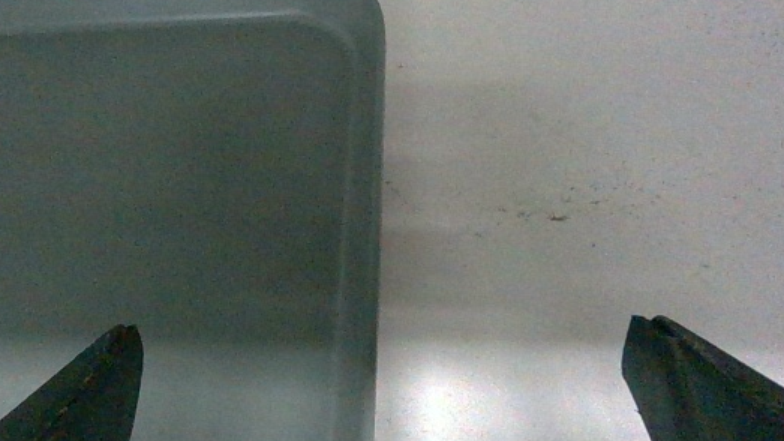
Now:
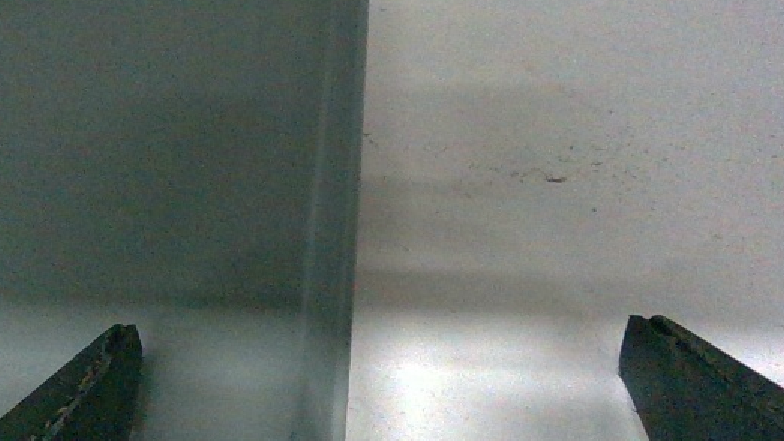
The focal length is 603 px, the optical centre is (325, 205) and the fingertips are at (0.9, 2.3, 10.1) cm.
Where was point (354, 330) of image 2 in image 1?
[379, 356]
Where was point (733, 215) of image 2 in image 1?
[722, 246]
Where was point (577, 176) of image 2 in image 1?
[578, 214]
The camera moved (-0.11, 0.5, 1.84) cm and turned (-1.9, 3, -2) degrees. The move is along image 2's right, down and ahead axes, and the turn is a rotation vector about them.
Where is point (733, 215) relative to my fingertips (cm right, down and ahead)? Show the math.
In image 1: (722, 246)
Lens distortion: small
With the camera's turn undone = (722, 246) rotated by (1.9, -3, 2) degrees = (676, 238)
Shift in x = 676 - 733 = -57 px
Pixels from centre = 676 - 325 = 351 px
Depth = (focal length * move right - pixels from centre * move ahead) / shift = (603 * (-0.11) - 351 * 1.84) / (-57) = (-66.33 - 645.84) / (-57) = -712.17 / (-57) = 12.5 cm
Right of the camera = (x - centre x) * depth / focal length = (733 - 325) * 12.5 / 603 = 8.5 cm
Down from the camera = (y - centre y) * depth / focal length = (215 - 205) * 12.5 / 603 = 0.2 cm
Offset = (right, down, depth) - fingertips = (8.5, 0.2, 12.5) - (0.9, 2.3, 10.1) = (7.6, -2.1, 2.4) cm
If I closed now, would that point be between the fingertips? no
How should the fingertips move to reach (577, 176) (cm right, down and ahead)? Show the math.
In image 1: (578, 214)
Lens distortion: small
With the camera's turn undone = (578, 214) rotated by (1.9, -3, 2) degrees = (541, 202)
Shift in x = 541 - 577 = -36 px
Pixels from centre = 541 - 325 = 216 px
Depth = (focal length * move right - pixels from centre * move ahead) / shift = (603 * (-0.11) - 216 * 1.84) / (-36) = (-66.33 - 397.44) / (-36) = -463.77 / (-36) = 12.9 cm
Right of the camera = (x - centre x) * depth / focal length = (577 - 325) * 12.9 / 603 = 5.4 cm
Down from the camera = (y - centre y) * depth / focal length = (176 - 205) * 12.9 / 603 = -0.6 cm
Offset = (right, down, depth) - fingertips = (5.4, -0.6, 12.9) - (0.9, 2.3, 10.1) = (4.5, -2.9, 2.8) cm
If I closed now, would that point be between the fingertips? no
